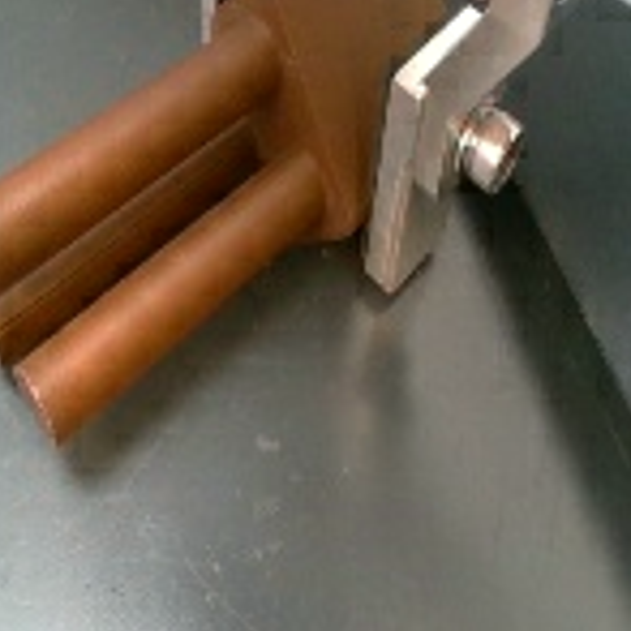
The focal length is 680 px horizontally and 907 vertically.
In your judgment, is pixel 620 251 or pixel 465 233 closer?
pixel 620 251

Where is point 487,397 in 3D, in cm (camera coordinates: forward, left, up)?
(13.3, -3.3, -1.2)

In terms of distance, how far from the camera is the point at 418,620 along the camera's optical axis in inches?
4.37

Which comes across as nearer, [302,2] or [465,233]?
[302,2]

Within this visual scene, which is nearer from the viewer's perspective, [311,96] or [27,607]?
[27,607]

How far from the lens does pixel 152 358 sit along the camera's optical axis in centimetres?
11.3

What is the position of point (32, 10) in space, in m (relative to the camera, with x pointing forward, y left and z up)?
(0.171, 0.075, 0.060)

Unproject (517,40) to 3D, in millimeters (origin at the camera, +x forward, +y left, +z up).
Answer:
(111, -33, 34)

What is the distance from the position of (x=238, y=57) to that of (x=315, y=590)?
0.237 feet

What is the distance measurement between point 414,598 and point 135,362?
55 millimetres

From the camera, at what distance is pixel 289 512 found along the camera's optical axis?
0.117m

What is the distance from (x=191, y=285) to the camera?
0.388 feet

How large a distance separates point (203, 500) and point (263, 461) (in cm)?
1.2

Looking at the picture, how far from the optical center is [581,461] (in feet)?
0.422

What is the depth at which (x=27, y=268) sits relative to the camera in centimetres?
10.4

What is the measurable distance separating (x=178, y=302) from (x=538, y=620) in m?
0.072

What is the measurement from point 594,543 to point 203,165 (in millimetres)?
90

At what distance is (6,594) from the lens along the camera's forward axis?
0.341ft

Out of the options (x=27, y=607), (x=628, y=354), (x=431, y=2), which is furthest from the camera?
(x=431, y=2)

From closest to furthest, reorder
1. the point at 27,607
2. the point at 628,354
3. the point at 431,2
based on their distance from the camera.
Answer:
the point at 27,607 < the point at 628,354 < the point at 431,2

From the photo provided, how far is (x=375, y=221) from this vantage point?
130mm

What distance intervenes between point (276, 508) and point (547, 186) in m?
0.075

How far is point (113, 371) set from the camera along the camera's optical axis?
0.108 m
